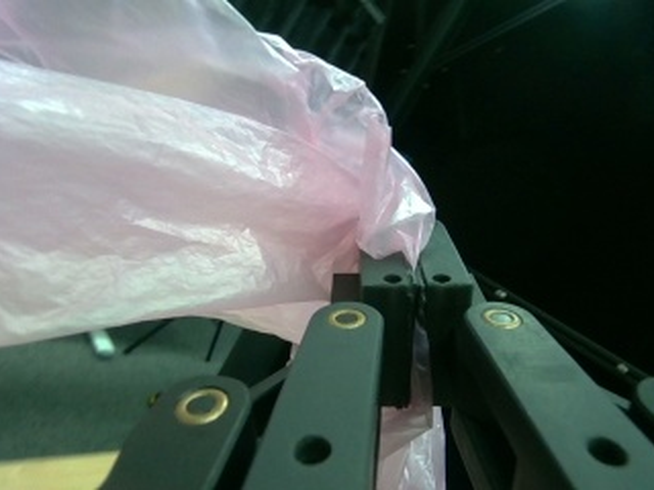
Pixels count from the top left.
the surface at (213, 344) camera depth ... 230 cm
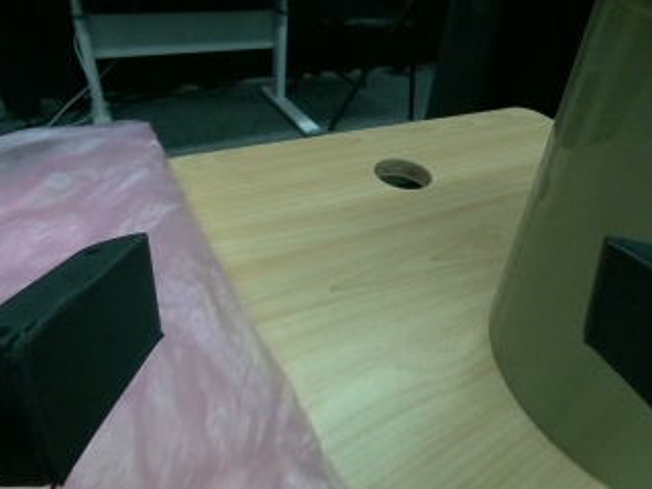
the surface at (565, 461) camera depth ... 19 cm
